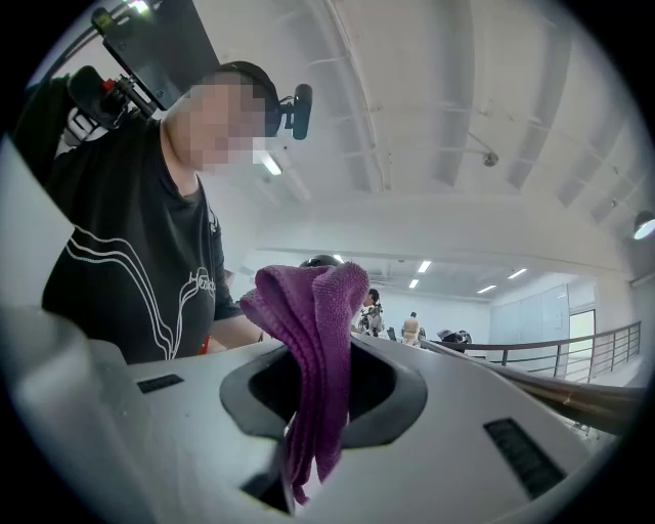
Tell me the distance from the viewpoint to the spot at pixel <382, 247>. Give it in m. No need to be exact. Approx. 2.56 m.
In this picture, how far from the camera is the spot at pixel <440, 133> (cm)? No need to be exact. Approx. 160 cm.
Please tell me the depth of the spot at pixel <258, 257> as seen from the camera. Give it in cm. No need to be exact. Approx. 395 cm.
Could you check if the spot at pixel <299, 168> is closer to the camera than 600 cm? Yes.
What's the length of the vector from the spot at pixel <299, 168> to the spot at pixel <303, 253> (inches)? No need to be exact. Approx. 67 in.
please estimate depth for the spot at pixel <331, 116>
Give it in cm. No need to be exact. Approx. 174 cm.
